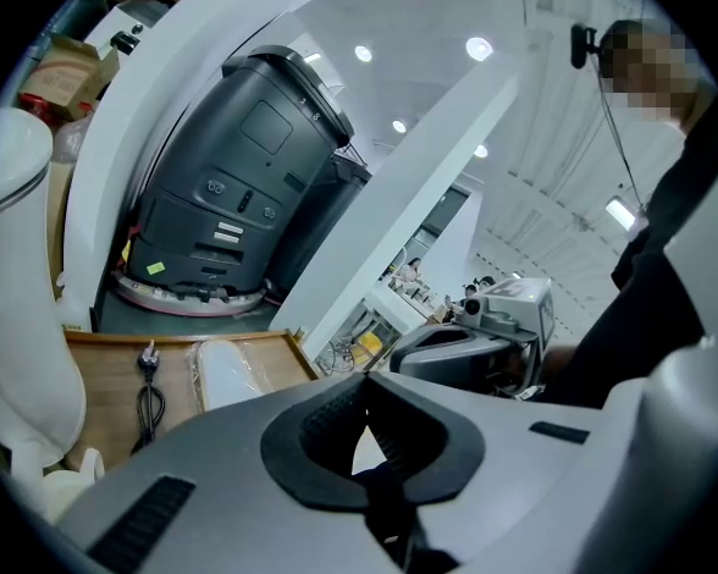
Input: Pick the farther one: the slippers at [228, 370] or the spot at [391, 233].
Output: The spot at [391, 233].
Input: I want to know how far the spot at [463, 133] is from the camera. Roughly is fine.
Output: Approximately 0.6 m.
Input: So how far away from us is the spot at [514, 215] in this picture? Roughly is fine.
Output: Approximately 2.3 m.
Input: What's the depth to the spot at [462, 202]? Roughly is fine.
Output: Approximately 5.2 m.
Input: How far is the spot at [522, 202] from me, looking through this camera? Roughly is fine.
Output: Approximately 2.0 m.
